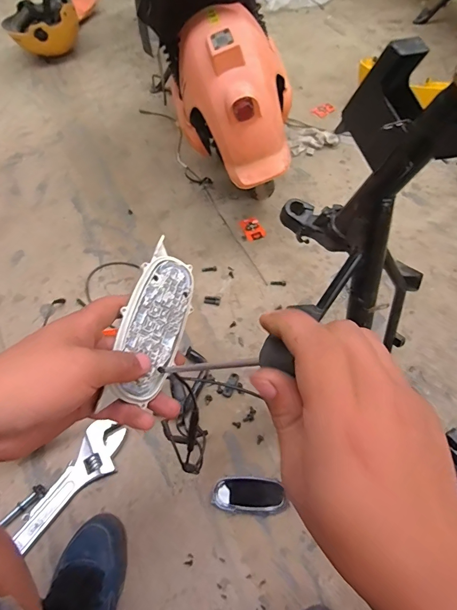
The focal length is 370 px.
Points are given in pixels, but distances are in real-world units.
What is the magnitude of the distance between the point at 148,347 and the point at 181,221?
73.9cm

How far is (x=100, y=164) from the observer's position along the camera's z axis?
1.113 m

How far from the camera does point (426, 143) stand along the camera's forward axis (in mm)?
386

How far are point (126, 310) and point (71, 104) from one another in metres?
1.294

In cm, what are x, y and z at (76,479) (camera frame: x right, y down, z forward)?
(-27.2, 31.3, 65.4)

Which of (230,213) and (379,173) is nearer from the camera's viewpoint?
(379,173)

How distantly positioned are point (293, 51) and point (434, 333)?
51.47 inches

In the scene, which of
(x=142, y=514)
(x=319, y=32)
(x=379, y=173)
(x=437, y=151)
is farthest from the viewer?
(x=319, y=32)

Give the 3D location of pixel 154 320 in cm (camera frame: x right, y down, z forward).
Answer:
(-6.2, 1.3, 30.4)

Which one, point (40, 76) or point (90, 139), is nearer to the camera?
point (90, 139)

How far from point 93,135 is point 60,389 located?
118.4cm

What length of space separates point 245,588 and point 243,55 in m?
0.909

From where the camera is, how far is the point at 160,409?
29.5cm

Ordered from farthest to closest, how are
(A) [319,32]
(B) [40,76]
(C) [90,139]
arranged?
(A) [319,32]
(B) [40,76]
(C) [90,139]

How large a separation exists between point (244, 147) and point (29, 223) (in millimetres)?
625

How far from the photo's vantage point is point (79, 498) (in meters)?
0.656

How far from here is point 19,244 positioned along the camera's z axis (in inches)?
36.94

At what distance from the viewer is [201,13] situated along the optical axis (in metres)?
0.712

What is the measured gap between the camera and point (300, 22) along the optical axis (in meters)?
1.563

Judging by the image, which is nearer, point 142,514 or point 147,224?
point 142,514

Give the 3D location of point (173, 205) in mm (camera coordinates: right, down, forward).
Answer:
(-152, -276, 1014)

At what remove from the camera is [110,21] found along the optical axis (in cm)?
158.4

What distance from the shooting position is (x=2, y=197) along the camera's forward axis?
1.025 meters
